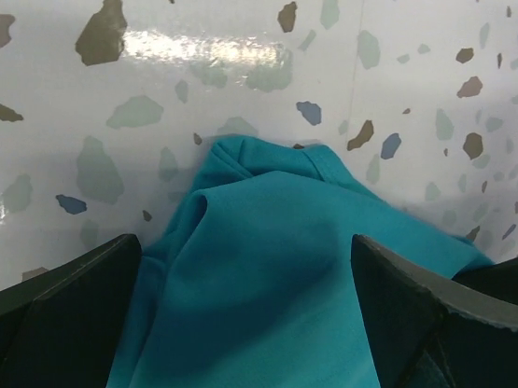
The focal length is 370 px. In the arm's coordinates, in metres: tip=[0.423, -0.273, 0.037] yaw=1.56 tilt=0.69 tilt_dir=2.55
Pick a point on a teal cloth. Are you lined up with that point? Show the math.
Teal cloth: at (245, 314)
Going straight down, the gripper lands at: (243, 242)
Error right in the picture ≈ -0.001 m
Error up in the picture ≈ -0.031 m
Picture right, in the arm's axes = (cos(yaw), sin(yaw)) = (cos(1.56), sin(1.56)) = (0.011, 1.000)
Picture up, in the arm's axes = (-sin(yaw), cos(yaw)) = (-1.000, 0.011)
Move = error right * picture right + error up * picture up = -0.001 * (0.011, 1.000) + (-0.031) * (-1.000, 0.011) = (0.031, -0.001) m
Goal = tip + move = (0.423, -0.273) + (0.031, -0.001) = (0.454, -0.274) m
Distance to move = sqrt(0.031^2 + (-0.001)^2) = 0.031 m
Lined up (within 0.02 m)? 0.031 >= 0.02, so no
